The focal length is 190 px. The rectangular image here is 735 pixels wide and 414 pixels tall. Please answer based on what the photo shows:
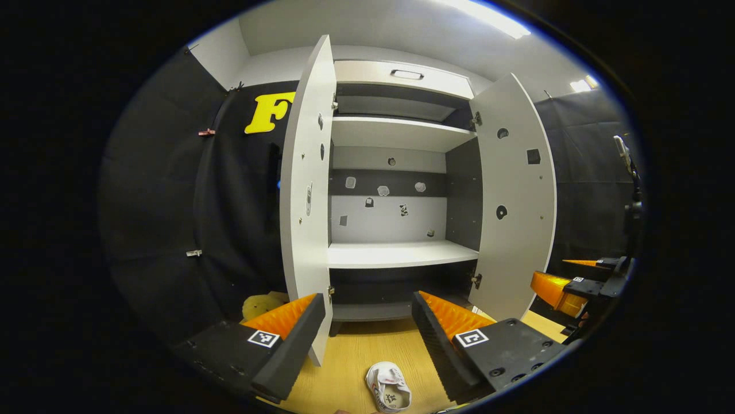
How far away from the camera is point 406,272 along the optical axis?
72.9 cm

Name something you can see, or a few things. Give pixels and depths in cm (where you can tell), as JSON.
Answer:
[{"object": "white shoe cabinet", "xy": [396, 253], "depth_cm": 54.5}, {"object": "small white shoe", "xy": [389, 386]}, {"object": "floor", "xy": [356, 356]}]

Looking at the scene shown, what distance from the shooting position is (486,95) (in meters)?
0.372

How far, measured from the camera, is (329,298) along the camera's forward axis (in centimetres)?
43.8

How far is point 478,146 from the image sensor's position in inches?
19.54

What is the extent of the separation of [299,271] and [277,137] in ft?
2.670

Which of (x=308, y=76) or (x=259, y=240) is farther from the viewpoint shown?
(x=259, y=240)

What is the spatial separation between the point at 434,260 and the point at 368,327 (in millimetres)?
367

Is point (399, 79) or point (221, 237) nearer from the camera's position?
point (399, 79)

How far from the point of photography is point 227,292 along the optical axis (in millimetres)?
672

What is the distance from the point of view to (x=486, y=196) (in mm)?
466

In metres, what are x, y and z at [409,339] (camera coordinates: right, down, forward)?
(0.135, 0.484, 0.445)

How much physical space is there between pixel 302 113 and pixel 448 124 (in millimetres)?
688

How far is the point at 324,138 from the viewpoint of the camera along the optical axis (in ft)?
1.273

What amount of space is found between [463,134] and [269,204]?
853mm

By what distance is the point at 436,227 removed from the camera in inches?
29.83

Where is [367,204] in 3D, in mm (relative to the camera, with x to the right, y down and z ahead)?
(-5, -19, 738)

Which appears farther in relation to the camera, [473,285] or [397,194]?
[397,194]
